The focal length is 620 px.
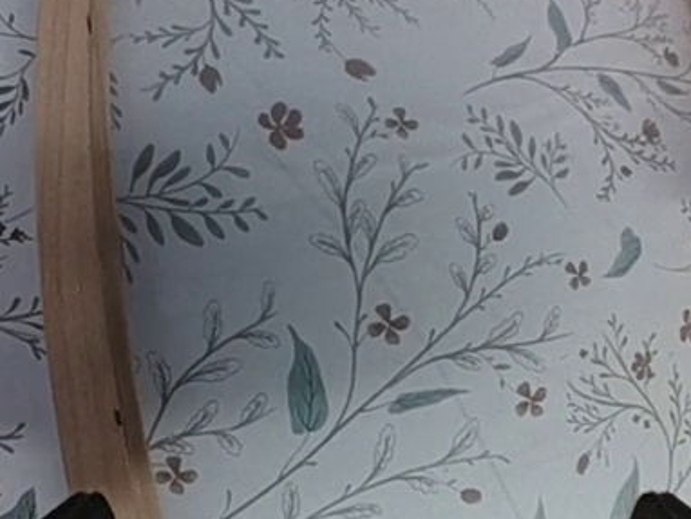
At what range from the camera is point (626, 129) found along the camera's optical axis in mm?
258

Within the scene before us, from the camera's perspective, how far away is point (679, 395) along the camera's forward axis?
9.37 inches

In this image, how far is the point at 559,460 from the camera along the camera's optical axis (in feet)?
0.713

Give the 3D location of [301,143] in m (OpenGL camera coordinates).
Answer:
(-0.016, 0.041, -0.215)

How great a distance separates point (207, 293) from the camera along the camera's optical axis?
197 millimetres

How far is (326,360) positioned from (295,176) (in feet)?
0.210

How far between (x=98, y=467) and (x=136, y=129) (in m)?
0.112

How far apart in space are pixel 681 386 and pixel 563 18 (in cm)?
17.6

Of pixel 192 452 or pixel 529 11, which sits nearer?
pixel 192 452

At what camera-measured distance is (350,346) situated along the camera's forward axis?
0.206m

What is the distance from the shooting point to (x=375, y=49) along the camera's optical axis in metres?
0.231

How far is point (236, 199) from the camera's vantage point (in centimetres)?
20.5

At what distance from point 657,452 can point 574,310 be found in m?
0.075

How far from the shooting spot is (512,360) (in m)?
0.220

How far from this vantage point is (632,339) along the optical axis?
23.6cm

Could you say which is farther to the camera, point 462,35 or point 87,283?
point 462,35

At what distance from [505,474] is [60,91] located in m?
0.199

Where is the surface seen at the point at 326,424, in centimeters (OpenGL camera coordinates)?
(-0.6, -5.4, -19.9)

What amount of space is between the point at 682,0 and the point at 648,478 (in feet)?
0.840

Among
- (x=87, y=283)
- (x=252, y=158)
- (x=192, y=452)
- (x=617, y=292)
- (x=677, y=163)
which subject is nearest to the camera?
(x=87, y=283)

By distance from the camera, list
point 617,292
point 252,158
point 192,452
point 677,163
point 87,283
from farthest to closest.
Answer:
point 677,163, point 617,292, point 252,158, point 192,452, point 87,283

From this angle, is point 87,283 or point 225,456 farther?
point 225,456

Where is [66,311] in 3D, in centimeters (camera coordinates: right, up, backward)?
(-7.8, -1.5, -16.0)
